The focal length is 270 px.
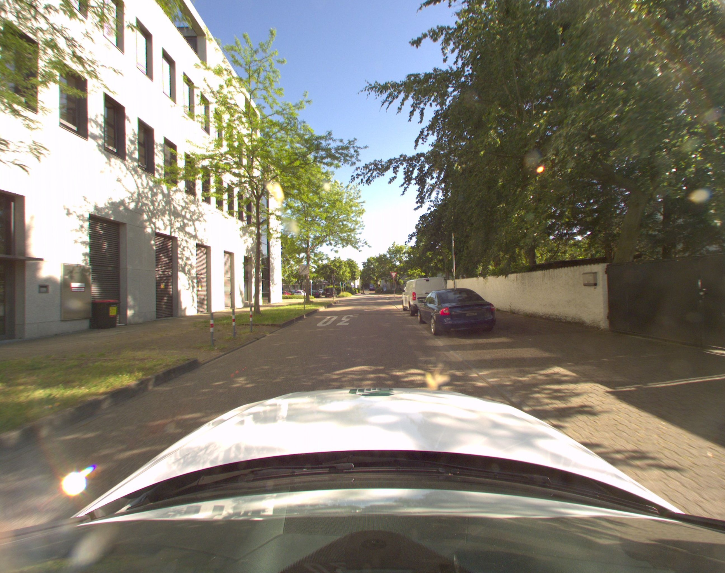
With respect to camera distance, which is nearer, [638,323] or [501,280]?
[638,323]

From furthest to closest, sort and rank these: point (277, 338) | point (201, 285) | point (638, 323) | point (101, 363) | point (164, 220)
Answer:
point (201, 285), point (164, 220), point (277, 338), point (638, 323), point (101, 363)

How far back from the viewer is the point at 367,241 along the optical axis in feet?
87.7

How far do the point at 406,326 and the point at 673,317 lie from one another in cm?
700

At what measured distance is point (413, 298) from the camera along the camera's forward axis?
1350cm

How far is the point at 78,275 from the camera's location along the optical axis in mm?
9495

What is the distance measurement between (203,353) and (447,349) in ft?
19.9

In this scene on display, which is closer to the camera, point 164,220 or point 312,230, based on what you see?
point 164,220

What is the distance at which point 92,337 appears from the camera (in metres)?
8.35

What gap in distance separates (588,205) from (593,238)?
2.56m

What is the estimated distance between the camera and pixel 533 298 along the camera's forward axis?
10.6 meters

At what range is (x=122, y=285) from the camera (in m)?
11.4

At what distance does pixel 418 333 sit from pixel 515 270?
6.41 m

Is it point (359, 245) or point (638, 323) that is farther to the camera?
point (359, 245)

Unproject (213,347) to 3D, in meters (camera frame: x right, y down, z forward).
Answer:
(-4.12, 1.67, 7.28)

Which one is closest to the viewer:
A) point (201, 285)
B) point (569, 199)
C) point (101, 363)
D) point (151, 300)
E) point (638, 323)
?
point (569, 199)

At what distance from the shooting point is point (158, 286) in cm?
1347

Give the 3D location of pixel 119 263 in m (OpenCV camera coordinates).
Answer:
(-10.47, -0.88, 11.43)

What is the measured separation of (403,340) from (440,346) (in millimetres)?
1200

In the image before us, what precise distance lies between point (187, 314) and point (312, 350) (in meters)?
12.0

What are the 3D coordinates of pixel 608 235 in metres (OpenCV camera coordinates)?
(8.68, -1.75, 9.78)

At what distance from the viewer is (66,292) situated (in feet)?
29.8

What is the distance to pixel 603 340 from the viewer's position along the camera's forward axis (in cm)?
643
